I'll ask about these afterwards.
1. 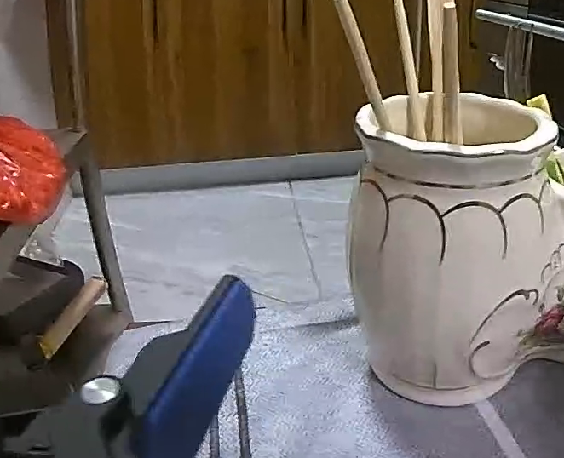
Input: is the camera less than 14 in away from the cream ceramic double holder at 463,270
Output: yes
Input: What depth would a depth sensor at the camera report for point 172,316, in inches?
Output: 45.9 in
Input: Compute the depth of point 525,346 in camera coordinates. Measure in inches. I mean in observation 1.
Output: 8.8 in
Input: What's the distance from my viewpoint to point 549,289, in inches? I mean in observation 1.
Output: 8.1 in
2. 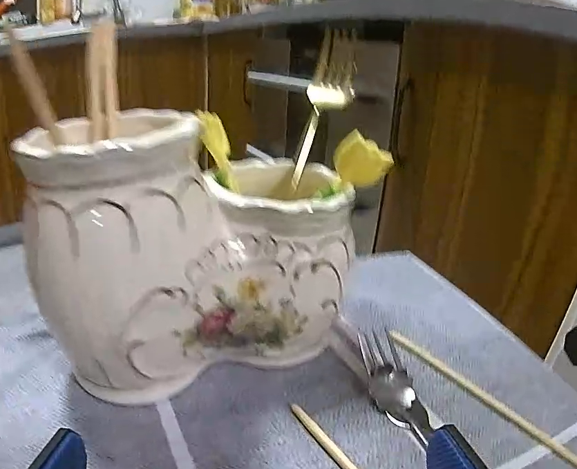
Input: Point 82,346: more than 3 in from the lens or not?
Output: yes
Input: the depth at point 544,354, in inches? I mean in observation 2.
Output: 18.3 in
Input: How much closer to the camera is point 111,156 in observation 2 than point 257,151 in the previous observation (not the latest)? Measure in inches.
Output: 61.9 in
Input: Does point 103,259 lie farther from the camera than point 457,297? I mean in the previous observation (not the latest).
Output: yes
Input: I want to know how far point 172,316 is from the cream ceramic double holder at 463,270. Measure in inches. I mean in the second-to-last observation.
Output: 41.0 in
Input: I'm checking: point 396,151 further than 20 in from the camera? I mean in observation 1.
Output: no
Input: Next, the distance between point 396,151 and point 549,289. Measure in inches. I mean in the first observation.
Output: 3.7 in
